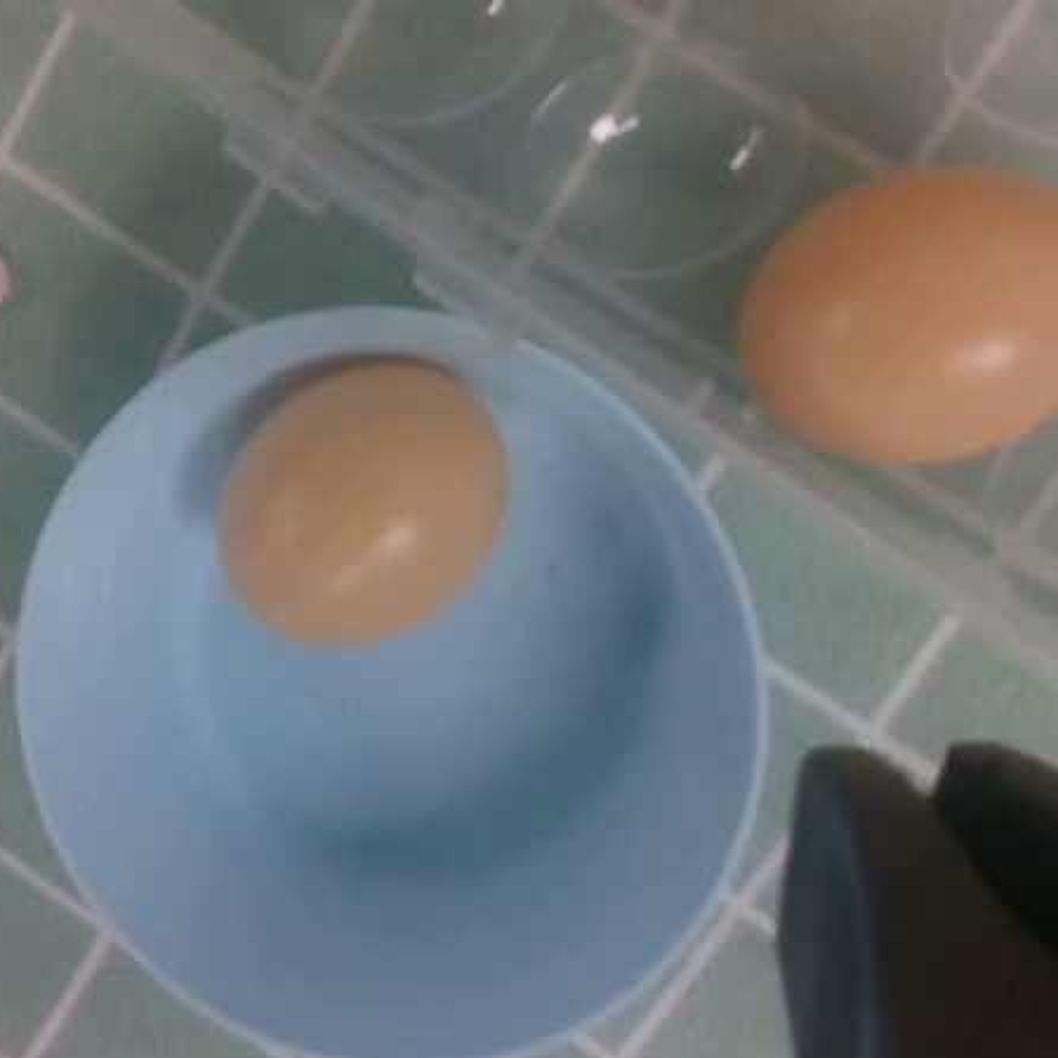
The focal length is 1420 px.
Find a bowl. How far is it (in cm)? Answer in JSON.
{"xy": [408, 854], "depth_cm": 26.9}
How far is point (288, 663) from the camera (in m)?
0.272
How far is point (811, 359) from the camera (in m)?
0.213
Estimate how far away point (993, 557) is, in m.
0.244
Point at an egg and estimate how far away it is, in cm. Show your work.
Position in the image: (931, 312)
Opposite edges: (928, 170), (928, 460)
Span in pixels = 460 − 170 = 290 px
True span ≈ 4.3 cm
Depth = focal length × true span ÷ span in pixels = 1420 × 4.3 ÷ 290 = 21.1 cm
